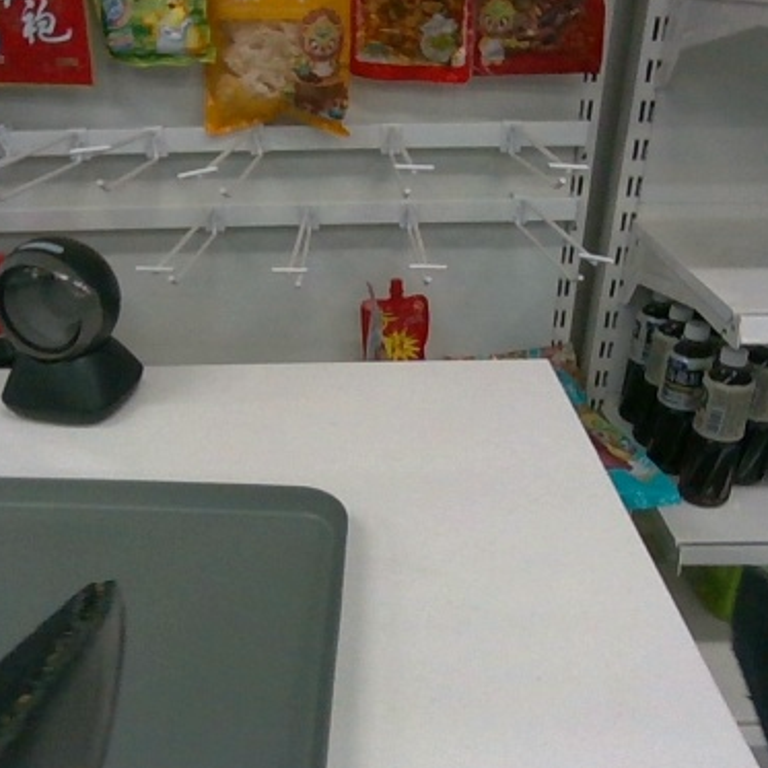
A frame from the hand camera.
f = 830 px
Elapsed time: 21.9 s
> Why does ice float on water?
Ice floats because it is less dense than liquid water.
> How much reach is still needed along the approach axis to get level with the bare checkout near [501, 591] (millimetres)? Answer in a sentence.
The along-axis distance from the fingertips to the bare checkout near [501, 591] works out to 288 mm.
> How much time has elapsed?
21.9 seconds
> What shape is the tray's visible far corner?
Rounded
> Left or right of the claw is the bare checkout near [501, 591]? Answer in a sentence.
To center on the bare checkout near [501, 591], the arm must translate right.
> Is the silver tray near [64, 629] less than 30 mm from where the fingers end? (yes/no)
no
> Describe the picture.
A white counter holds a grey tray and a black device with a rounded head, with hanging snack bags, empty hooks and a shelf of dark bottles behind it.
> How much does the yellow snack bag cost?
I can't tell its price from the photo.
